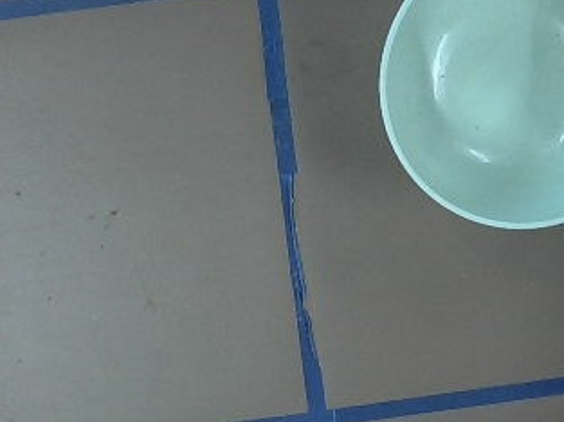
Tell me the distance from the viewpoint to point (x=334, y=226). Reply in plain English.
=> The depth is 44.7cm.
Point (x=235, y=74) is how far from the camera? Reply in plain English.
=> Somewhere near 43.0cm.
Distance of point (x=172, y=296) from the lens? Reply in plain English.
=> 45.4cm.
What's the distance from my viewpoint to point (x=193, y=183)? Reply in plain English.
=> Roughly 44.1cm.
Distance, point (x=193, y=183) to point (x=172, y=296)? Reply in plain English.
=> It comes to 6.3cm.
